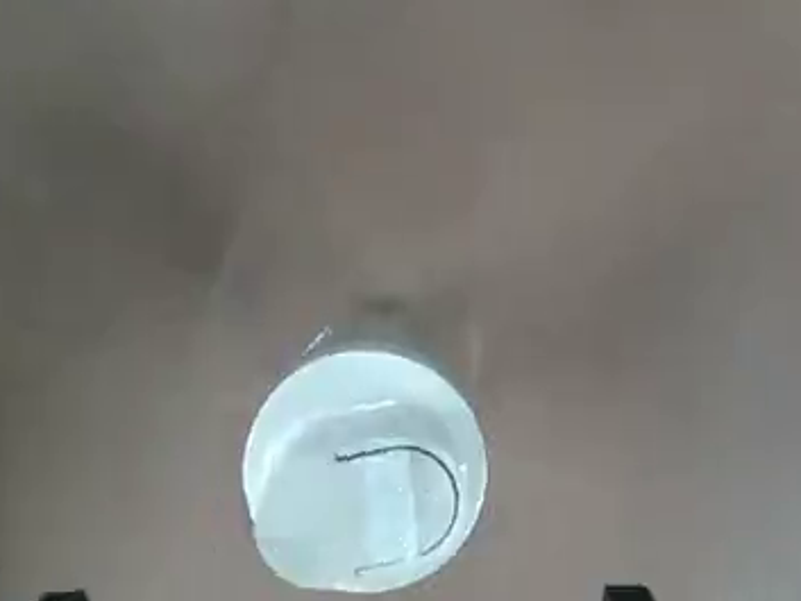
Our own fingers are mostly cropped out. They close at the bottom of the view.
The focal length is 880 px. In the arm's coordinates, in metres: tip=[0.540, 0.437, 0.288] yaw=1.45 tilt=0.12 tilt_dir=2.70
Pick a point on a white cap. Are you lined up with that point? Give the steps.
White cap: at (359, 493)
Going straight down, the gripper lands at: (359, 552)
Offset right in the image ≈ -0.001 m
Offset up in the image ≈ 0.013 m
Image right, in the arm's axes = (cos(yaw), sin(yaw)) = (cos(1.45), sin(1.45)) = (0.121, 0.993)
Image up, in the arm's axes = (-sin(yaw), cos(yaw)) = (-0.993, 0.121)
Move = offset right * image right + offset up * image up = -0.001 * (0.121, 0.993) + 0.013 * (-0.993, 0.121) = (-0.013, 0.001) m
New position = tip + move = (0.540, 0.437) + (-0.013, 0.001) = (0.527, 0.438) m
Length of the move = sqrt((-0.013)^2 + 0.001^2) = 0.013 m
Lined up (within 0.02 m)? 0.013 < 0.02, so yes
